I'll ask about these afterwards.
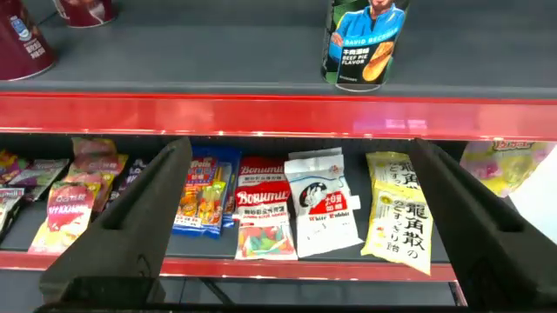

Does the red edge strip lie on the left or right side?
left
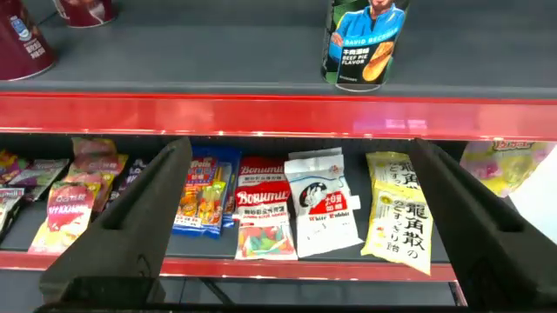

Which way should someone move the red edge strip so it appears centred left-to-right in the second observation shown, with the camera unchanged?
right
